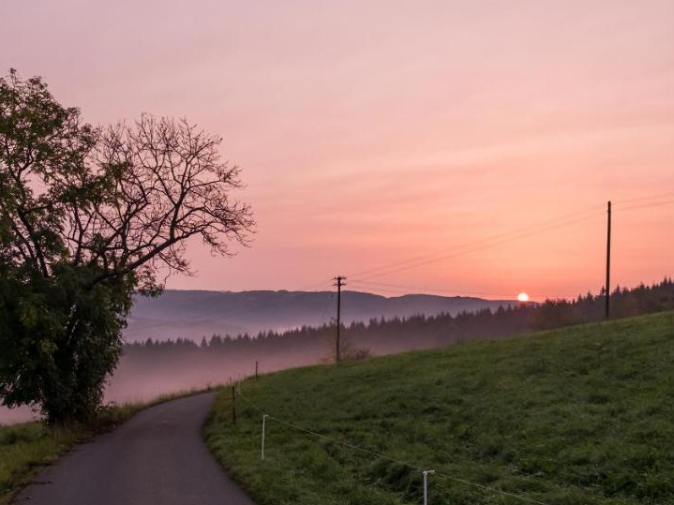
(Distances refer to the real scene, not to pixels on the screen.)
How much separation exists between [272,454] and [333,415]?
16.6 ft

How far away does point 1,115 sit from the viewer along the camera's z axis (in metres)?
23.9

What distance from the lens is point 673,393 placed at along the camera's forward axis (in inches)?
662

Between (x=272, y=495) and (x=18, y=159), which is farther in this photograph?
(x=18, y=159)

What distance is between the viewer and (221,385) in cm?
5366

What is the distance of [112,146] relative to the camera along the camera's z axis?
28.2 m

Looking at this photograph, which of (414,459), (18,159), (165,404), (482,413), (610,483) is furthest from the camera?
(165,404)

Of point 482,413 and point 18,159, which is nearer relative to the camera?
point 482,413

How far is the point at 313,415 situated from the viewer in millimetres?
23058

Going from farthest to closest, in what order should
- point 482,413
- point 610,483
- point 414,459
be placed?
point 482,413, point 414,459, point 610,483

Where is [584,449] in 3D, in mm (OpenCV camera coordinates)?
(4847, 3952, 13464)

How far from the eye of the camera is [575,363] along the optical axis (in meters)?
23.0

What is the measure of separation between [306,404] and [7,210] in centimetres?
1415

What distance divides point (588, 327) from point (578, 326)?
7.78ft

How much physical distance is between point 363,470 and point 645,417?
6365 millimetres

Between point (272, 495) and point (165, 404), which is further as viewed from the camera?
point (165, 404)

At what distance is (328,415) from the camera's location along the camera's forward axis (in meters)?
22.4

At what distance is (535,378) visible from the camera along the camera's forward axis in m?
21.7

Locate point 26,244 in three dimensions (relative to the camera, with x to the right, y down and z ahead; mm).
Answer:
(-12886, -356, 24743)

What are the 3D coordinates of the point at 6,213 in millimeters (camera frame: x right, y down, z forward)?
(-12461, -1493, 22352)

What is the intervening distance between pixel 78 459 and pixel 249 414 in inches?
375

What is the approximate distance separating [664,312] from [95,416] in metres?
28.3

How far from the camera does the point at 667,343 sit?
2299 centimetres
